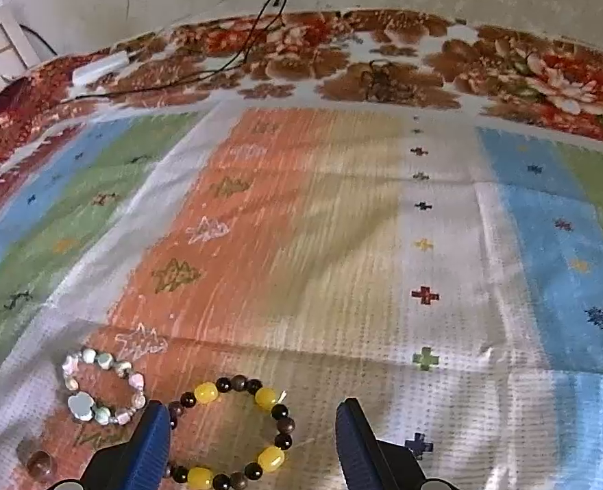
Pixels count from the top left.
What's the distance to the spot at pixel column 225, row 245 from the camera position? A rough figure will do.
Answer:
35 cm
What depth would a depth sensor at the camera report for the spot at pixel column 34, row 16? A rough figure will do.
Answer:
93 cm
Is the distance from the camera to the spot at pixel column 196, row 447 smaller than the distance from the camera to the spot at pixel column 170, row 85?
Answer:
Yes
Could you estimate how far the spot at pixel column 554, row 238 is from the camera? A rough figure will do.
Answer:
34 cm
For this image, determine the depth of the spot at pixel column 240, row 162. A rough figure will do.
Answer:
47 cm
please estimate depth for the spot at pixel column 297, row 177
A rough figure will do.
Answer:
43 cm
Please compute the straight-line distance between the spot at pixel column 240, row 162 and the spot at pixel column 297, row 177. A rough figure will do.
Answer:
8 cm
